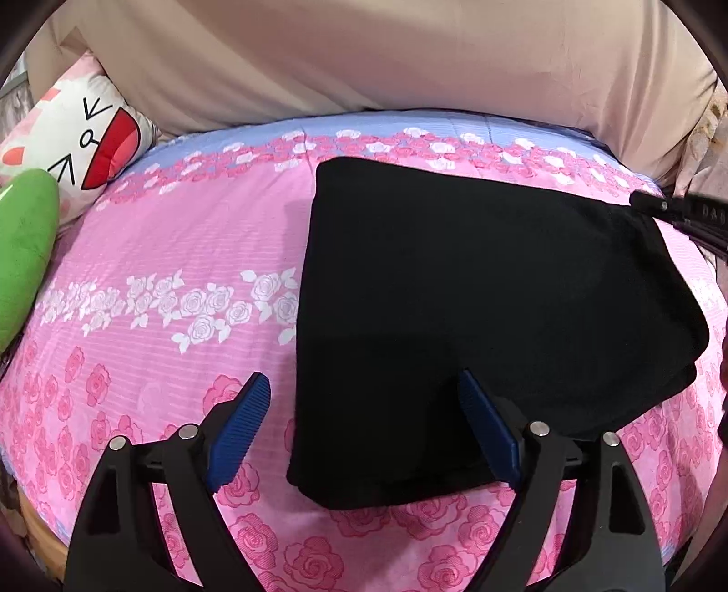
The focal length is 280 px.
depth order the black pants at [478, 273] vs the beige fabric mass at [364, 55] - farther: the beige fabric mass
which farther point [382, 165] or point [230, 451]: point [382, 165]
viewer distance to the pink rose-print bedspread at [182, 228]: 9.8 inches
